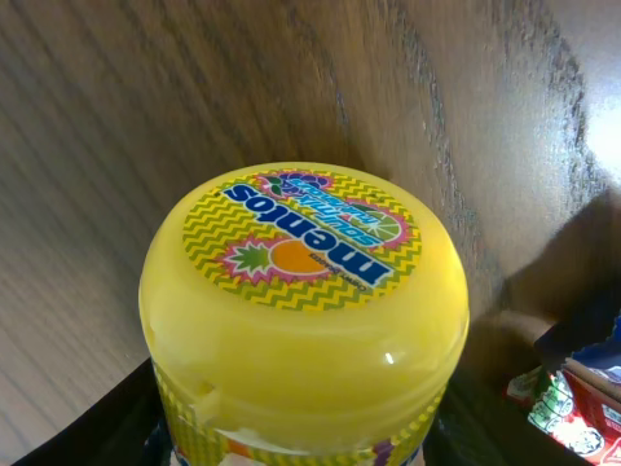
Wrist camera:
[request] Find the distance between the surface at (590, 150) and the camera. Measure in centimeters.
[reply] 8.7 cm
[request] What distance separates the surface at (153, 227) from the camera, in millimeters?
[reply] 108 mm
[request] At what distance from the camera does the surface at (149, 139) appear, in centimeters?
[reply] 9.4 cm
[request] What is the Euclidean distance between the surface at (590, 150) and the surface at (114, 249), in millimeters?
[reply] 117 mm
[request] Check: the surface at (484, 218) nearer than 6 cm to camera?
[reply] no
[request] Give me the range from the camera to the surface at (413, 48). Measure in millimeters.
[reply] 79 mm
